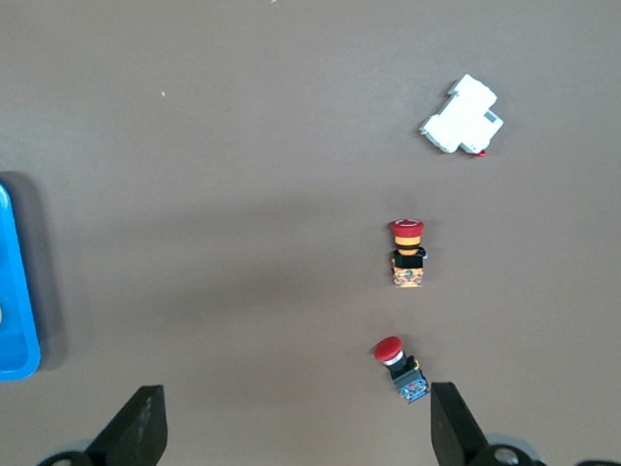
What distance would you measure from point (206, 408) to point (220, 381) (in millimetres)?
44

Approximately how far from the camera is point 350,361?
1.904ft

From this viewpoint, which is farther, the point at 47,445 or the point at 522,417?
the point at 47,445

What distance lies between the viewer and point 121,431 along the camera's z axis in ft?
0.397

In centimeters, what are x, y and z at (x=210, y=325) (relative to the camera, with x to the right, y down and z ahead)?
(-12.8, 11.9, 58.4)

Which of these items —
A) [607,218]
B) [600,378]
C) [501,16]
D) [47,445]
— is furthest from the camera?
[47,445]

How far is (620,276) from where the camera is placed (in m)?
0.534

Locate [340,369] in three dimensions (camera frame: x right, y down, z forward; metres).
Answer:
(0.040, 0.177, 0.583)

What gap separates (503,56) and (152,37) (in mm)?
403

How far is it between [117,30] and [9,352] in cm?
43.4

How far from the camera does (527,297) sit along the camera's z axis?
547mm

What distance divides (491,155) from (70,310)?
56.3 cm

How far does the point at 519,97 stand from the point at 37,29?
563mm

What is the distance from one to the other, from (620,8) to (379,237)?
369 millimetres

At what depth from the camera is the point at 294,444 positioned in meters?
0.608

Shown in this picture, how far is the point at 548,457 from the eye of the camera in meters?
0.585

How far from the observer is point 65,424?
0.628 meters

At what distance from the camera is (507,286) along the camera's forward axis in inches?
21.52

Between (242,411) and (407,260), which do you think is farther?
(242,411)

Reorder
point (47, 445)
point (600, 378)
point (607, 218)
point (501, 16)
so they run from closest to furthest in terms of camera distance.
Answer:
point (501, 16) → point (607, 218) → point (600, 378) → point (47, 445)

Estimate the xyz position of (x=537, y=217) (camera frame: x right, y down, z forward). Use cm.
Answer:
(27.3, -1.9, 52.8)

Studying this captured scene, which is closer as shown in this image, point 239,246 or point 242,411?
point 239,246

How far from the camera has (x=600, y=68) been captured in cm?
49.2
